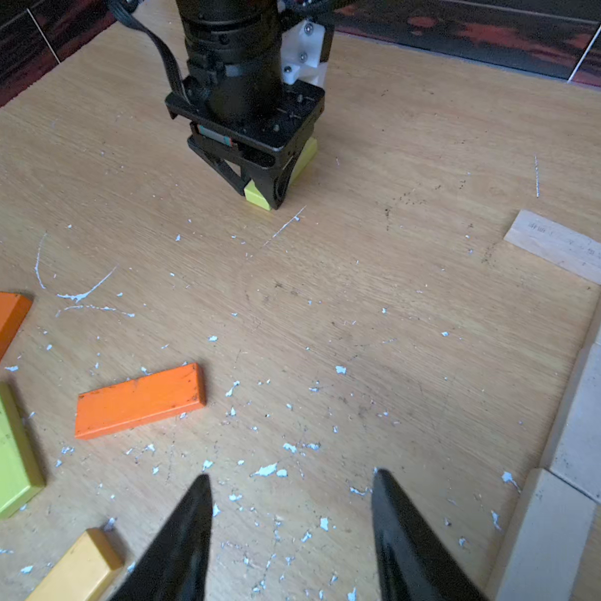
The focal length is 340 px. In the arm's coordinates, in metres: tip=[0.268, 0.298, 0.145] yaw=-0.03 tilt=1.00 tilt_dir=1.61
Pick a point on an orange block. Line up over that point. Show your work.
Orange block: at (138, 401)
Spot straight below the gripper: (306, 502)
Gap right in the image ≈ -0.118 m
Gap up in the image ≈ 0.056 m
Image right, in the arm's axes = (cos(yaw), sin(yaw)) = (cos(-0.03), sin(-0.03)) = (1.000, -0.030)
Image up, in the arm's axes = (-sin(yaw), cos(yaw)) = (0.030, 1.000)
Move = gap right * image right + gap up * image up = -0.118 * (1.000, -0.030) + 0.056 * (0.030, 1.000) = (-0.116, 0.060) m
Target = tip + move = (0.268, 0.298) + (-0.116, 0.060) = (0.152, 0.358) m
Length of the move = sqrt((-0.116)^2 + 0.060^2) = 0.131 m
Lined up before the move (within 0.02 m)? 0.131 >= 0.02, so no
